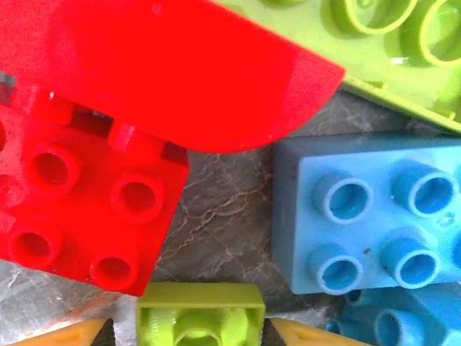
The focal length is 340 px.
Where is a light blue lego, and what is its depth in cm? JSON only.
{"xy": [367, 204], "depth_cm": 6.3}
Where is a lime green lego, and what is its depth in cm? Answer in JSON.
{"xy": [199, 329], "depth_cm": 8.6}
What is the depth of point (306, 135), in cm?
8.2
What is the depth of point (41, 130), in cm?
6.0
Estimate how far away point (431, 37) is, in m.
0.069
